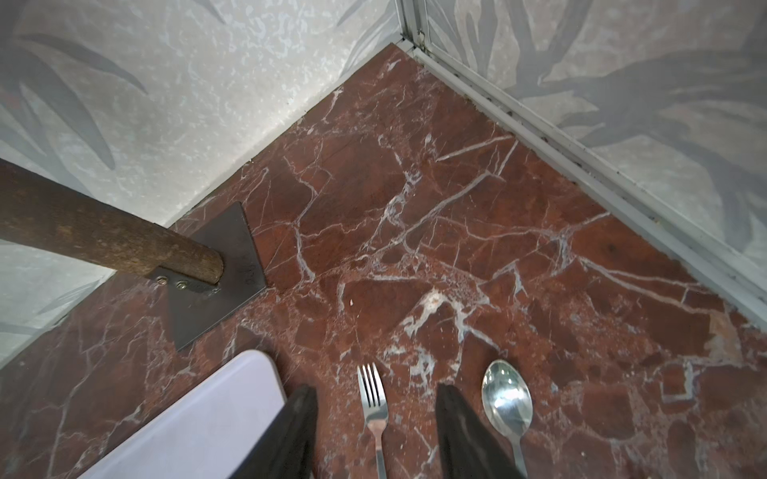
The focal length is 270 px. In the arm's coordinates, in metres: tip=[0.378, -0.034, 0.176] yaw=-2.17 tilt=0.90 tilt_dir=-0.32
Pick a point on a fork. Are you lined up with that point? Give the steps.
Fork: at (371, 388)
Going straight down, the gripper lands at: (440, 372)
Offset right in the image ~ -0.066 m
Offset up in the image ~ -0.013 m
Image right, in the arm's axes = (cos(yaw), sin(yaw)) = (cos(-2.17), sin(-2.17)) = (-0.564, -0.826)
Image up, in the arm's axes = (-sin(yaw), cos(yaw)) = (0.826, -0.564)
Move = offset right * image right + offset up * image up = -0.066 * (-0.564, -0.826) + (-0.013) * (0.826, -0.564) = (0.026, 0.062) m
Goal = tip + move = (0.378, -0.034) + (0.026, 0.062) = (0.404, 0.028) m
Length of the move = sqrt(0.026**2 + 0.062**2) = 0.067 m
Lined up (within 0.02 m)? 0.067 >= 0.02, so no
